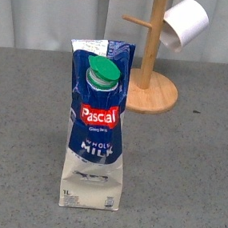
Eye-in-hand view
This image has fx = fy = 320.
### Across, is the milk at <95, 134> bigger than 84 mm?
Nope

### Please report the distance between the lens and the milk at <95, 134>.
About 11.7 in

